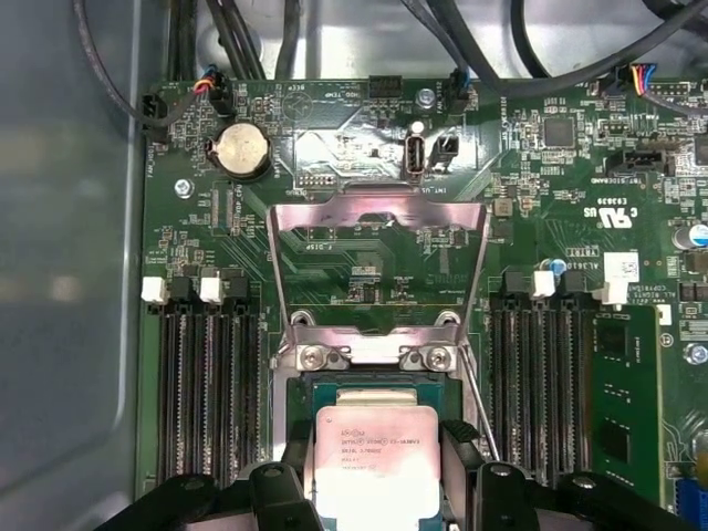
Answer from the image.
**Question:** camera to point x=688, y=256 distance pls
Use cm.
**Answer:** 16.5 centimeters.

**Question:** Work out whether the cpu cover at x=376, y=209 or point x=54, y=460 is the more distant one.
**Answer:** The cpu cover at x=376, y=209.

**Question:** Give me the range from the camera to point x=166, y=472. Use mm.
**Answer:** 163 millimeters.

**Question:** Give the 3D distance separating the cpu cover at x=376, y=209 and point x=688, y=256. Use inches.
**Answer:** 4.7 inches.

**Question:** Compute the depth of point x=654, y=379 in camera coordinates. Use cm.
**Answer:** 13.1 centimeters.

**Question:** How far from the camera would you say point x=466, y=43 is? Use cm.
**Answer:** 13.7 centimeters.

